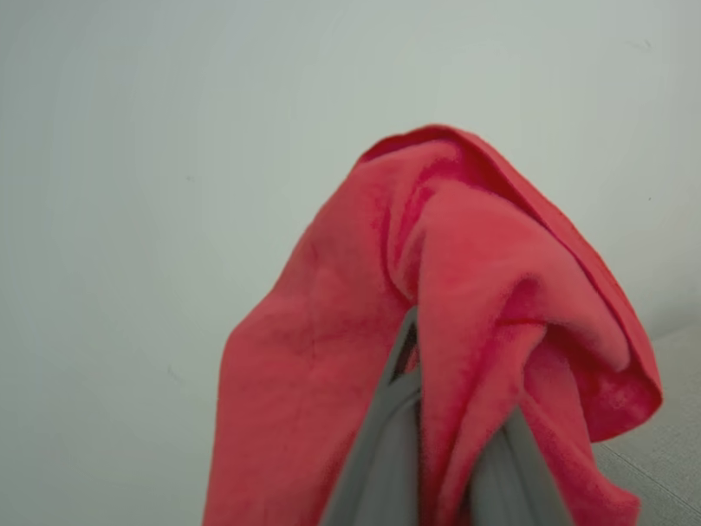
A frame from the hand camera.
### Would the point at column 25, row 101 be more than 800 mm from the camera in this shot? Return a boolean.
False

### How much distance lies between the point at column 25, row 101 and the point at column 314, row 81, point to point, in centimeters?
28.3 cm

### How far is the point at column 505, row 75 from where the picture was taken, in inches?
25.0 in

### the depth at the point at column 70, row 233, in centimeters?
48.8 cm

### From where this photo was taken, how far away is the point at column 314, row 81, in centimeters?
53.7 cm

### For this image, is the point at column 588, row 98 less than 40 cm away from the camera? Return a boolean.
False

